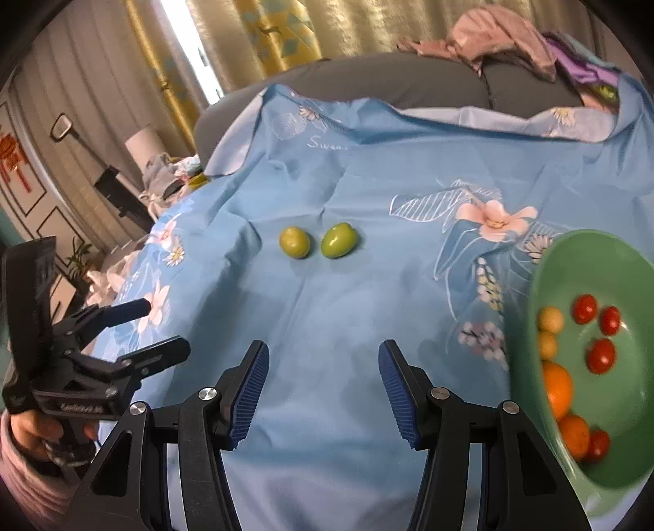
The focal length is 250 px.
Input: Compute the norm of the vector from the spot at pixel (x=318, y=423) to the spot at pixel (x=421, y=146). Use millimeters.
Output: Just about 481 mm.
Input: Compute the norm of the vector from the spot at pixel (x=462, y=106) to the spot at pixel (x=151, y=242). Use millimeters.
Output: Just about 706 mm.
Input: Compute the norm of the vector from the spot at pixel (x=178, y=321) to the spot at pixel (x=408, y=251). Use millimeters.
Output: Just about 298 mm.
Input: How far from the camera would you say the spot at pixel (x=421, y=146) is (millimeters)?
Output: I'd say 413 mm.
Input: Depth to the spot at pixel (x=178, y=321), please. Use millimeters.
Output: Maybe 291 mm.
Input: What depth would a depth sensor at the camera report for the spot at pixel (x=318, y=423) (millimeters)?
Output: 176 mm, roughly.
